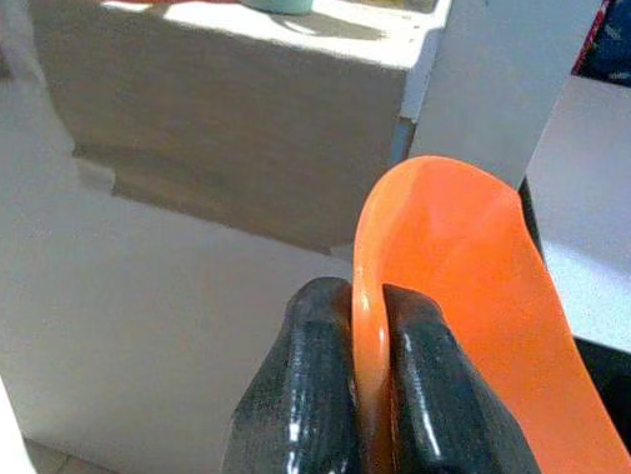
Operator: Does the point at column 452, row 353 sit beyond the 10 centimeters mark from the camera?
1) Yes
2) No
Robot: 2) No
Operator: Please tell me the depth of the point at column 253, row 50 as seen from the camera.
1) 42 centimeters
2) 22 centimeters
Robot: 1) 42 centimeters
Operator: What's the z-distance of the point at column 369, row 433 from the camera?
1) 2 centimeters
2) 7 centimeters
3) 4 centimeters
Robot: 2) 7 centimeters
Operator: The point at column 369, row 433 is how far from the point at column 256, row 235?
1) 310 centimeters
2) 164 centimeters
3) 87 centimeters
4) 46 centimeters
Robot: 4) 46 centimeters
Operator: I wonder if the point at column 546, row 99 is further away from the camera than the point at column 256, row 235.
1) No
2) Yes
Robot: 1) No
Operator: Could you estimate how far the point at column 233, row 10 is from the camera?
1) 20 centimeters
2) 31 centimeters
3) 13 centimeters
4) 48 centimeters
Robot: 4) 48 centimeters
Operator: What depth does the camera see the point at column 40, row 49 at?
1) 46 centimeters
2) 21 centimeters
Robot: 1) 46 centimeters
